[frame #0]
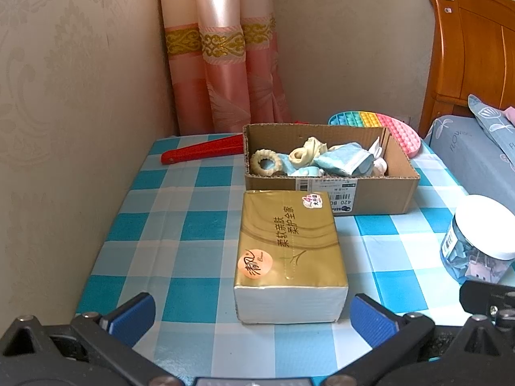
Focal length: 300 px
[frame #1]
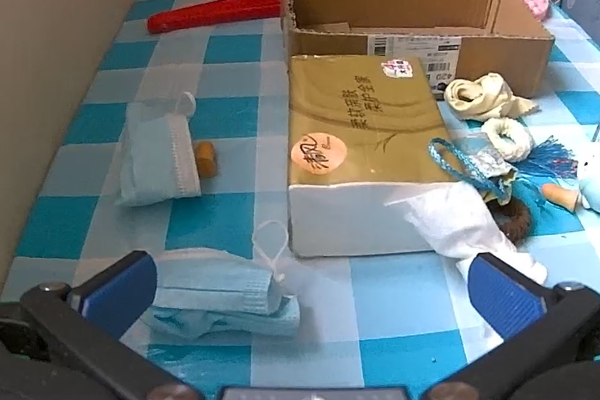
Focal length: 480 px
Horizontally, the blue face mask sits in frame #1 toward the left.
